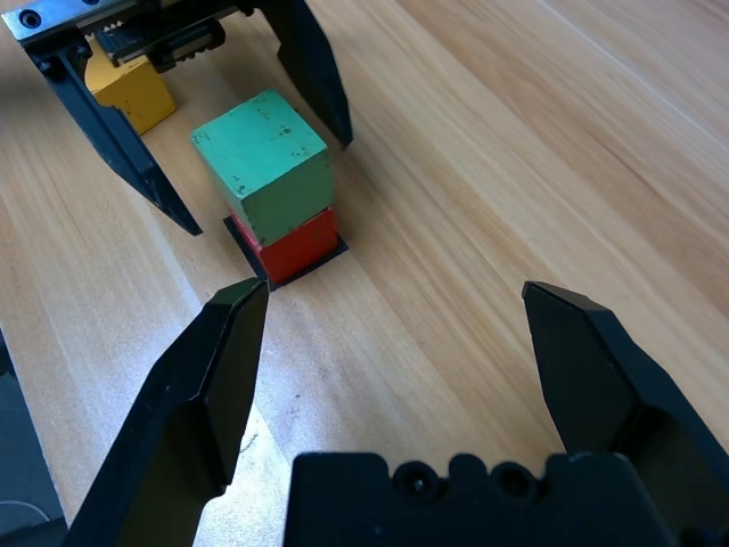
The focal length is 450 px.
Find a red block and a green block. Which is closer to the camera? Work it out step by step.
Red block: pixel (312, 239), depth ≈ 21.8 cm
Green block: pixel (267, 158), depth ≈ 17.1 cm
Comparison: 17.1 < 21.8
Closer to the camera: green block
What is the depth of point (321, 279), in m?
0.23
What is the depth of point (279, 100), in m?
0.18
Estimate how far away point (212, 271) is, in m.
0.24
